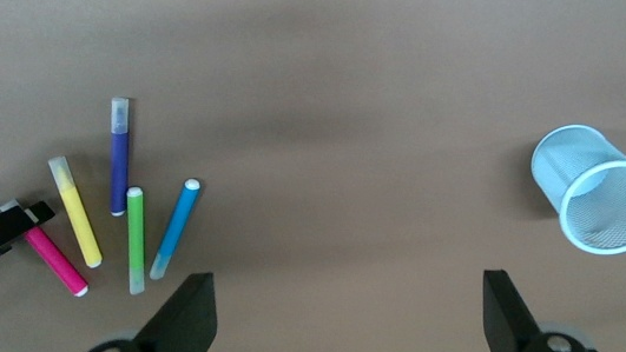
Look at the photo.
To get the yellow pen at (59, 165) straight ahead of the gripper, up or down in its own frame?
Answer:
down
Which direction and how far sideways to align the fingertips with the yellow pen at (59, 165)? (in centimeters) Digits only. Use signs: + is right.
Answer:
-32.2
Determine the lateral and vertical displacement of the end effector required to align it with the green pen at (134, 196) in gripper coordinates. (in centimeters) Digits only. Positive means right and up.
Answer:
-24.5, -6.3
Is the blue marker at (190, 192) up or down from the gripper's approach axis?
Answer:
down
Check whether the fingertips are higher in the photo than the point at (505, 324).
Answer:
yes
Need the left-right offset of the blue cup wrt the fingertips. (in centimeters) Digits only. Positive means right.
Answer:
23.8
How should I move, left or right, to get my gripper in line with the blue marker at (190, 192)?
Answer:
left
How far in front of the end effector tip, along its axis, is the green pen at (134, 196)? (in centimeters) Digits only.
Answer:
31.3
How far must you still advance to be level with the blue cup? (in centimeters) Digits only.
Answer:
27.5
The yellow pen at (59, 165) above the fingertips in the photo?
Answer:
yes
